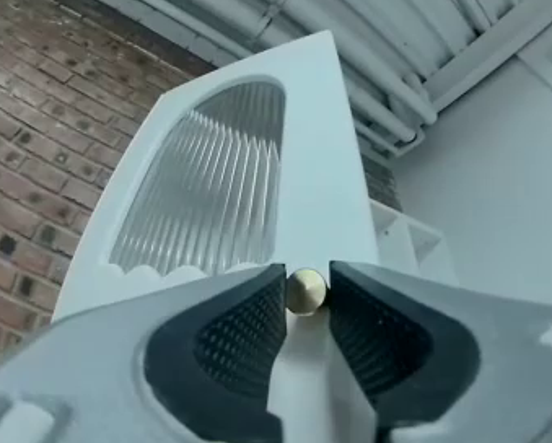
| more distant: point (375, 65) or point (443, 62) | Point (443, 62) |
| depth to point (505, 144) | 87 cm |
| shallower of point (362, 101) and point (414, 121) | Point (362, 101) |
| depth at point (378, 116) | 105 cm |
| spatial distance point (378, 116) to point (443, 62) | 72 cm |
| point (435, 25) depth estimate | 89 cm |
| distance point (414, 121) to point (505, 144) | 52 cm |
